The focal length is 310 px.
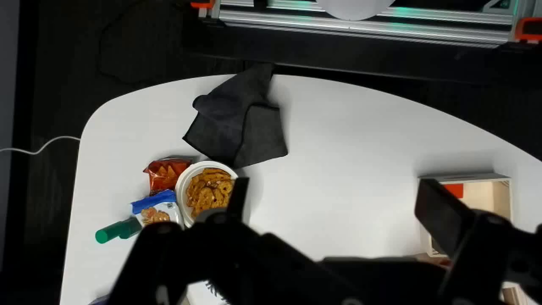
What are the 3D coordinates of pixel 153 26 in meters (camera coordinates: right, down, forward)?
(-0.566, -0.603, 1.471)

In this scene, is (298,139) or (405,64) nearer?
(405,64)

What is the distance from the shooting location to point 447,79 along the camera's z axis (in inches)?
18.88

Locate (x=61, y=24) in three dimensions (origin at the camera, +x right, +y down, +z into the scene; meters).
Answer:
(-1.075, -0.659, 1.582)

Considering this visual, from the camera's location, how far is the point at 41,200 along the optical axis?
1.695 metres

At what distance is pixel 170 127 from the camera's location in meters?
0.695

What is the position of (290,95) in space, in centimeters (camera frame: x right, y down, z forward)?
(3.6, -11.7, 62.7)

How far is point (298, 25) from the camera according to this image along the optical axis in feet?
1.729

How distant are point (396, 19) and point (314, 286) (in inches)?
20.67

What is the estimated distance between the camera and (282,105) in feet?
2.075

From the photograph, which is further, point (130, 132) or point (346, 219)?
point (130, 132)

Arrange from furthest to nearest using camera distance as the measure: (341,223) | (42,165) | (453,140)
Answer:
(42,165) > (341,223) > (453,140)

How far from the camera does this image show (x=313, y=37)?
525 millimetres

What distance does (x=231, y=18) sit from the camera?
540mm

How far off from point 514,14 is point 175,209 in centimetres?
67.1

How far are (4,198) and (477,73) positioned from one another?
2.055 metres

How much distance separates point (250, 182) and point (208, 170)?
9.1cm

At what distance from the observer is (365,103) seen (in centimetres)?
59.7

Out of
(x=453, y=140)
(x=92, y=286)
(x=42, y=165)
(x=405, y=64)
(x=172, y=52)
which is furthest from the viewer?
(x=42, y=165)

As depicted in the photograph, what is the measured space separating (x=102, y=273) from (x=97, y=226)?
121 mm

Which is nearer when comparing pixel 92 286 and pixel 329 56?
pixel 329 56

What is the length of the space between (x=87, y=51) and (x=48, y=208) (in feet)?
2.847

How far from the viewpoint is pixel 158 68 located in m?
1.487
